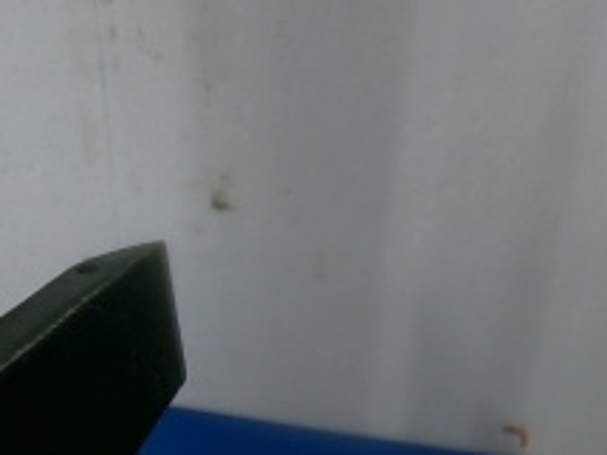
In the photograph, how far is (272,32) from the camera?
0.20m

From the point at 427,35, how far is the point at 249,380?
0.14 meters

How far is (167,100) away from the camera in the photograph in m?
0.22

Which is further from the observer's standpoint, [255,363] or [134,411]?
[255,363]

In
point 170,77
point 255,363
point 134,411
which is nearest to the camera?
point 134,411

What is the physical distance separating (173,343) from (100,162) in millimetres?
150

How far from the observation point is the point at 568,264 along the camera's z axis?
192 millimetres

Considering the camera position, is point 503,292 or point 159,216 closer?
point 503,292

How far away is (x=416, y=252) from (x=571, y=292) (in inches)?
2.14

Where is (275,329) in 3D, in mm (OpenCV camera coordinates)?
(-10, 38, 231)

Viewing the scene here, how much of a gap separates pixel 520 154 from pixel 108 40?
0.462 ft

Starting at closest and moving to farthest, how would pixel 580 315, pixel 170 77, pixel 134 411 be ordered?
1. pixel 134 411
2. pixel 580 315
3. pixel 170 77

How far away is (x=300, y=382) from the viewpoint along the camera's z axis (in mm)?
234

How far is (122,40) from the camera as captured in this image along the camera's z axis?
8.56 inches

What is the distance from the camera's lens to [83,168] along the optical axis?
0.23m

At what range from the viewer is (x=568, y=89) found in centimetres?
17.8

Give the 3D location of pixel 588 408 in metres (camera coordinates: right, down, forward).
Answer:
(0.101, 0.065, 0.204)

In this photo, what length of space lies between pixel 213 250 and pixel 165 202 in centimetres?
2.4

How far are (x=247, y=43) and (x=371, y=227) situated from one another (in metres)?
0.07

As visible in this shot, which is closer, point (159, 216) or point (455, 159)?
point (455, 159)

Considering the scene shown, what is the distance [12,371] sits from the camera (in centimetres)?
6.8

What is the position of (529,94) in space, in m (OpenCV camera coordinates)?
(0.070, -0.041, 0.182)

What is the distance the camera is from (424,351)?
0.22 metres
